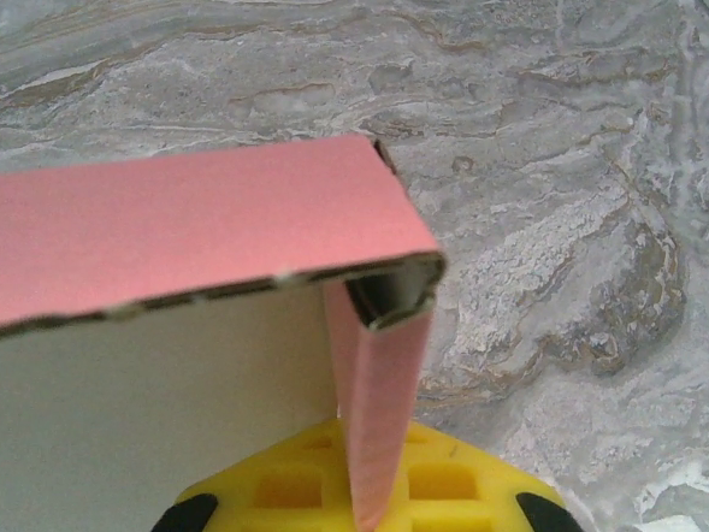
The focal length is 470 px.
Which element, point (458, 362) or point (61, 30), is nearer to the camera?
point (458, 362)

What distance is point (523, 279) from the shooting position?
27.7 cm

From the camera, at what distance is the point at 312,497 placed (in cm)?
7.2

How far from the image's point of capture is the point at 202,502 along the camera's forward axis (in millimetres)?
63

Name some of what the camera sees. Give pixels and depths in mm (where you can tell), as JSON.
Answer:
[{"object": "marbled desk", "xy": [553, 157], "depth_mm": 303}, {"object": "paper box", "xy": [193, 234]}]

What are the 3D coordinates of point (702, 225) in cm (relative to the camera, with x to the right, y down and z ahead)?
(22.2, -2.6, 29.4)

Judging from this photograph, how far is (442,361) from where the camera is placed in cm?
26.1

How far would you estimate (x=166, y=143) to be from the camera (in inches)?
11.44

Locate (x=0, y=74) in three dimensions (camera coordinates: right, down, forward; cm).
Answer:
(-22.5, -12.2, 29.9)

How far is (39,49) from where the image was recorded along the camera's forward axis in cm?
30.6

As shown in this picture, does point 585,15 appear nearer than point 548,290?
No

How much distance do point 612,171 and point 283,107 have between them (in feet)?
0.713

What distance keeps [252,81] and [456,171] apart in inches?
5.73

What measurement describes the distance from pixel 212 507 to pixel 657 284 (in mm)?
299

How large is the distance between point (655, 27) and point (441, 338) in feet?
0.943

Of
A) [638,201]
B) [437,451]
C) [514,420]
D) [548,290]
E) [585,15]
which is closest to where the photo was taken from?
[437,451]

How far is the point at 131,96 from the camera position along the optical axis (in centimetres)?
29.9

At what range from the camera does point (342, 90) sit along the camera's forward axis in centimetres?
30.9
